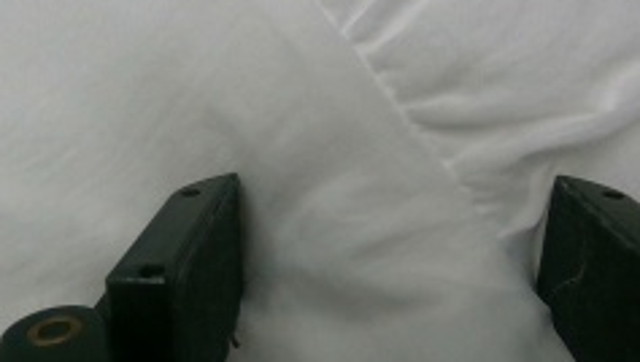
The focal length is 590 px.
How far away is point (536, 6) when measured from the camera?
17.3cm

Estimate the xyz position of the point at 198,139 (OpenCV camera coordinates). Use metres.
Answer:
(-0.033, -0.011, 0.163)

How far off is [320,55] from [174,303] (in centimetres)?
11.1

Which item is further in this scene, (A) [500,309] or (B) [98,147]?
(B) [98,147]

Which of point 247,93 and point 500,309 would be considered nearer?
point 500,309

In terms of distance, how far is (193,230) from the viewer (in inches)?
3.52

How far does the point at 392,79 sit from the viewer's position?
0.167 m

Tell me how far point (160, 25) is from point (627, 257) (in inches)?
5.87

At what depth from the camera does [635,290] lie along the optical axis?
7.9 cm

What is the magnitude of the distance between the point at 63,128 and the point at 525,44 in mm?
133

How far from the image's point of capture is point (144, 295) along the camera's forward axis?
0.242ft

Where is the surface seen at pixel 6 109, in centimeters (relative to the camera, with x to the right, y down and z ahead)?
(-8.9, -2.0, 16.9)

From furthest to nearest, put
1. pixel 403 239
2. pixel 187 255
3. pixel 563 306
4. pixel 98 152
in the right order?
pixel 98 152 → pixel 403 239 → pixel 563 306 → pixel 187 255

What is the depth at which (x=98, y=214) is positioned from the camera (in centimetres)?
14.6

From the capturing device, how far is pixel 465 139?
0.510 ft

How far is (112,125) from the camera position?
16.7cm

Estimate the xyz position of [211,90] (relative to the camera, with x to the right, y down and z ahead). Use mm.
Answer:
(-31, -26, 170)

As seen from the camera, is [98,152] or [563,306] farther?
[98,152]

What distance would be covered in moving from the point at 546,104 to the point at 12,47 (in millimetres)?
158

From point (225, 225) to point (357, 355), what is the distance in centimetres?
3.5

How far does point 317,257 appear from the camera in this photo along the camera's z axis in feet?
0.433

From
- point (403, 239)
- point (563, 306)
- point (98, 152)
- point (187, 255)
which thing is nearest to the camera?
point (187, 255)

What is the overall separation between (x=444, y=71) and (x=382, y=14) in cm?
2.7
